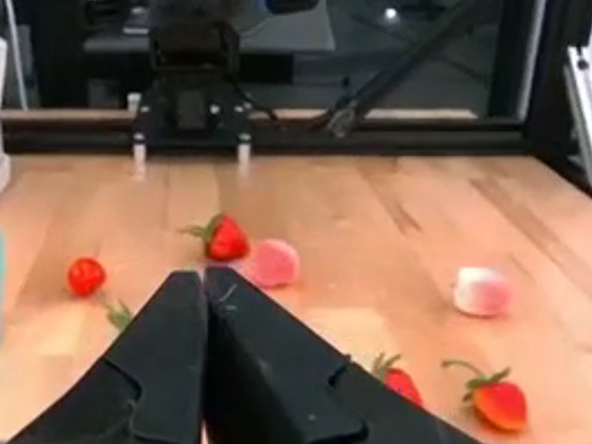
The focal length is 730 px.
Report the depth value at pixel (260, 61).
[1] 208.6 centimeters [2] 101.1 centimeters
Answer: 2
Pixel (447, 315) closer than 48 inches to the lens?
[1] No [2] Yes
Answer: 2
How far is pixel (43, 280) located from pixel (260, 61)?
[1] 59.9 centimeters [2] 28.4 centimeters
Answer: 1
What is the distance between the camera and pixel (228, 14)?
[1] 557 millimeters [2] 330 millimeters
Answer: 1
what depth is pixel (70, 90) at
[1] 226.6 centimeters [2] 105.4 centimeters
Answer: 2
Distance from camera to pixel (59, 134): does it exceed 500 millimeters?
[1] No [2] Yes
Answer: 2
